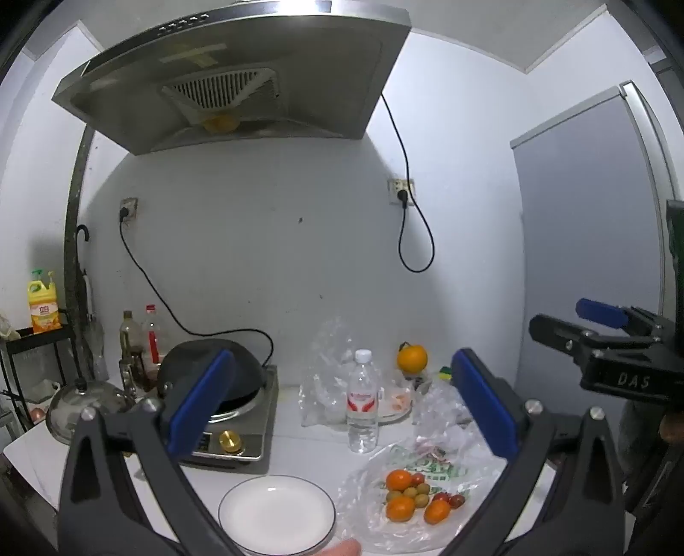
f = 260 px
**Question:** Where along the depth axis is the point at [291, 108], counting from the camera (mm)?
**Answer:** roughly 690 mm

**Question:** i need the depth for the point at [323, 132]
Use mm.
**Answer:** roughly 791 mm

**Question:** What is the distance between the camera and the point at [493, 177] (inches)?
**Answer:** roughly 34.8 in

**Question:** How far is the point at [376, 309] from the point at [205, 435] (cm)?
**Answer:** roughly 61.4 cm

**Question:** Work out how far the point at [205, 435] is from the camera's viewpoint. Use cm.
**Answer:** roughly 38.4 cm

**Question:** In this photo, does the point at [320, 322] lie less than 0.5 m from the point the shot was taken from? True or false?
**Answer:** false

